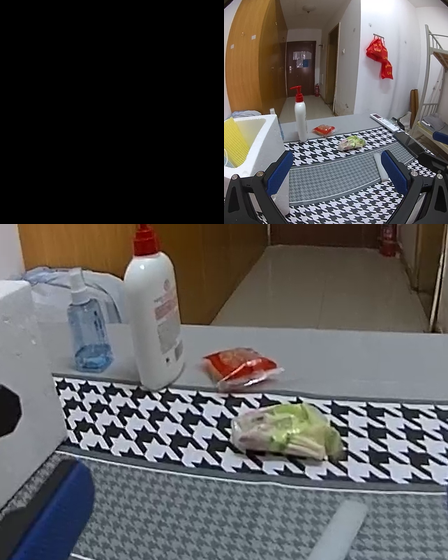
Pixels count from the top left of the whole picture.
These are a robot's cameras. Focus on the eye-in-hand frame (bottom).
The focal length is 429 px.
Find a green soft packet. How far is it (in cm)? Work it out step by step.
Position in the image: (287, 431)
Endpoints: (233, 424), (340, 436)
Size in pixels = √((340 - 233)² + (436 - 424)²) = 108 px
True size ≈ 9.2 cm
Distance = focal length × true size / size in pixels = 429 × 9.2 / 108 = 36.5 cm
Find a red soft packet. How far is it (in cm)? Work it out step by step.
Position in the image: (242, 370)
Endpoints: (211, 376), (267, 357)
Size in pixels = √((267 - 211)² + (376 - 357)²) = 59 px
True size ≈ 6.5 cm
Distance = focal length × true size / size in pixels = 429 × 6.5 / 59 = 47.3 cm
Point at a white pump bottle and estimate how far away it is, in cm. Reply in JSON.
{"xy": [152, 313], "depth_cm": 42.7}
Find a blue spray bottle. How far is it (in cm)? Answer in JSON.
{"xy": [89, 334], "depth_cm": 49.1}
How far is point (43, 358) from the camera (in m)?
0.345
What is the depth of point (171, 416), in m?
0.421
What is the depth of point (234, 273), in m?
2.884
